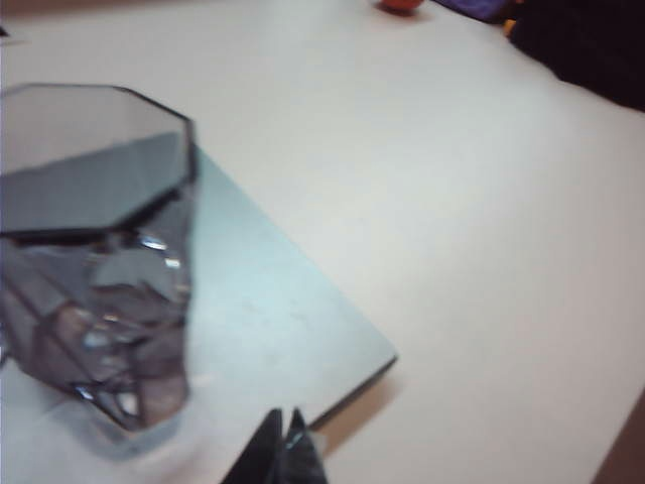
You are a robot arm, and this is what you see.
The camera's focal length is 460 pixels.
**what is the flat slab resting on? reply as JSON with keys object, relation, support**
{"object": "flat slab", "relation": "on", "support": "white table"}

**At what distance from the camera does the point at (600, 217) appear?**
approximately 389mm

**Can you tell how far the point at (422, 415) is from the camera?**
approximately 234mm

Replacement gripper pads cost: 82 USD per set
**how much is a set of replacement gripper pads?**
82 USD per set

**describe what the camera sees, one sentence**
A blurry view of a white table with a clear faceted glass at the left by a flat light blue-grey slab, a dark gripper tip at the bottom edge, and a partly visible red object at the top.

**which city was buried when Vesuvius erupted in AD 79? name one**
Pompeii was buried by the eruption of Vesuvius in AD 79.

